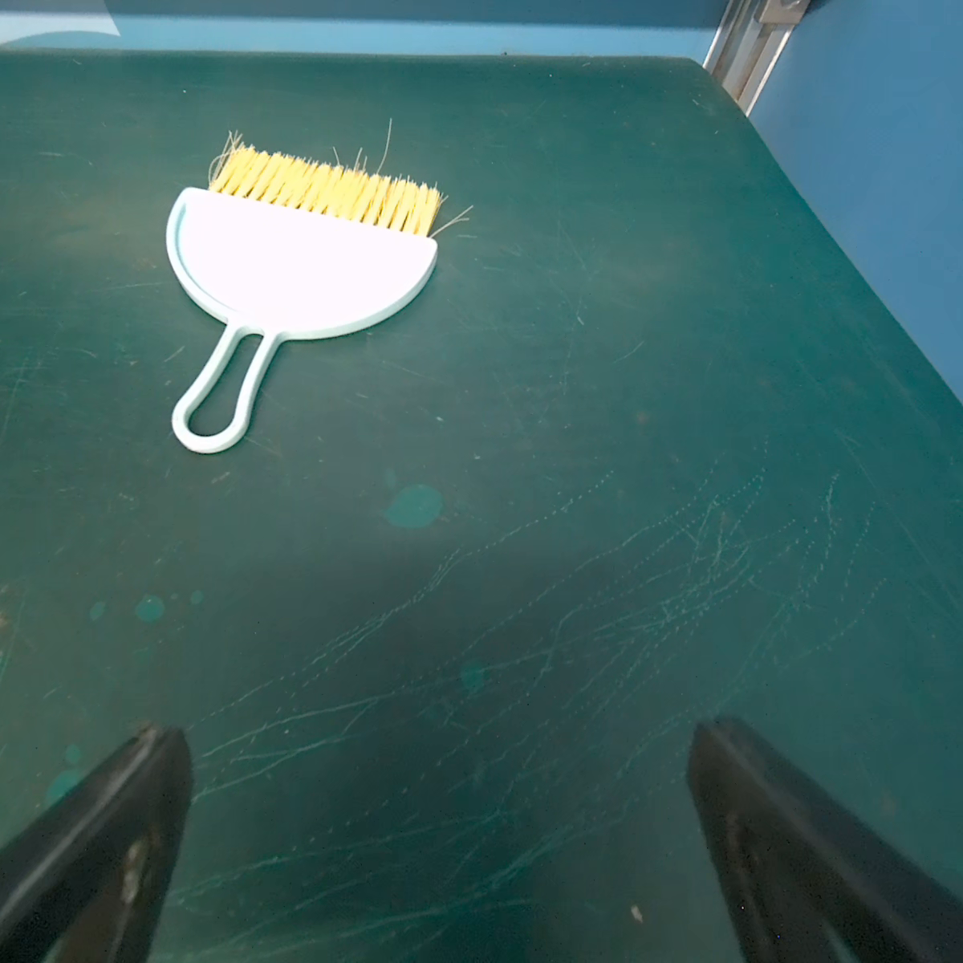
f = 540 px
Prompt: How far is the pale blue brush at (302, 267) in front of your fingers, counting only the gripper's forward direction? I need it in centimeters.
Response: 19.2cm along the approach axis.

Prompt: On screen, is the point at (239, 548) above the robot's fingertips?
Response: Yes.

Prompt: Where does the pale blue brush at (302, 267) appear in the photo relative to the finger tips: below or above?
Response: The pale blue brush at (302, 267) appears above the finger tips in the photo.

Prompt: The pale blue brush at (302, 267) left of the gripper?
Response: yes

